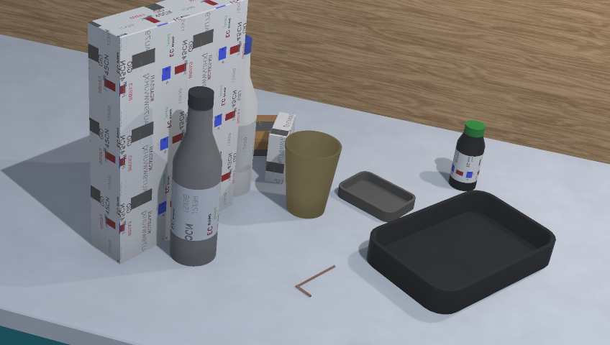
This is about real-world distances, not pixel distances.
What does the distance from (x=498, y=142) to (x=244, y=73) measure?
518 mm

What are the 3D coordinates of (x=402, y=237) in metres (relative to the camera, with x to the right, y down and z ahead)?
(0.134, 0.089, 1.245)

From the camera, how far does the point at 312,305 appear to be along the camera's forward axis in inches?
43.57

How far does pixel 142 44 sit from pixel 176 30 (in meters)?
0.051

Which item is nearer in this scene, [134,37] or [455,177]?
[134,37]

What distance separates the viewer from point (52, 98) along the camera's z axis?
1.494m

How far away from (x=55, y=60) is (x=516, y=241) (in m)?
0.871

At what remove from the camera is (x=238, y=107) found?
1197 mm

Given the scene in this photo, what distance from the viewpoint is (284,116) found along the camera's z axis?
135.3 cm

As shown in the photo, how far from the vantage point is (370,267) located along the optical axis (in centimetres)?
118.6

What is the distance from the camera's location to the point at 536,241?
1.257m

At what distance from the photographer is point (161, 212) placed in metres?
1.159

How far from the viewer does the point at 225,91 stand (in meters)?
1.161

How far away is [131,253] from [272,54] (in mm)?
776

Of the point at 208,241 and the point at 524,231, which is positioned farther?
the point at 524,231

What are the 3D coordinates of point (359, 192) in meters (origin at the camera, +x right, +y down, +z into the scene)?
(0.080, 0.030, 1.335)

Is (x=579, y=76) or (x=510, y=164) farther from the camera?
(x=579, y=76)

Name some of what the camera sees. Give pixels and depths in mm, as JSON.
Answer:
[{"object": "hex key", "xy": [311, 278], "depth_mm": 1148}, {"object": "box", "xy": [278, 147], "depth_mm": 1309}]
